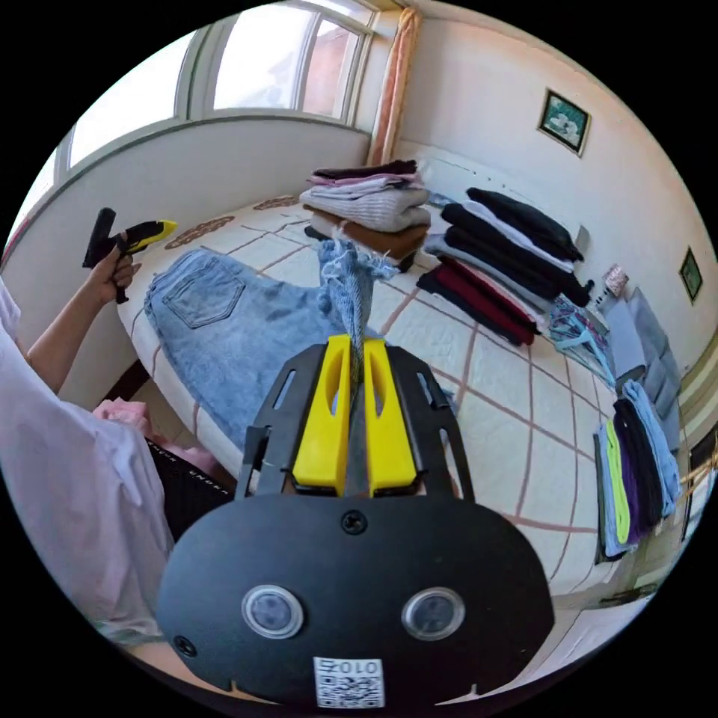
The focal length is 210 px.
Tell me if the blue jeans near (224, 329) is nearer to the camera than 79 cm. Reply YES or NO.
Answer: YES
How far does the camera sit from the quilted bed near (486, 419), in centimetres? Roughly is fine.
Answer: About 37 cm
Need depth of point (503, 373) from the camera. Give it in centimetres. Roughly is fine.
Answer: About 45 cm
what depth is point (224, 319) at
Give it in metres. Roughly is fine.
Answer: About 0.38 m
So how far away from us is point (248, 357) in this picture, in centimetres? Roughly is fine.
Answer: About 35 cm
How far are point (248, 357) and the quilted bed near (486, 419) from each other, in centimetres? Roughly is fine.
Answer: About 47 cm
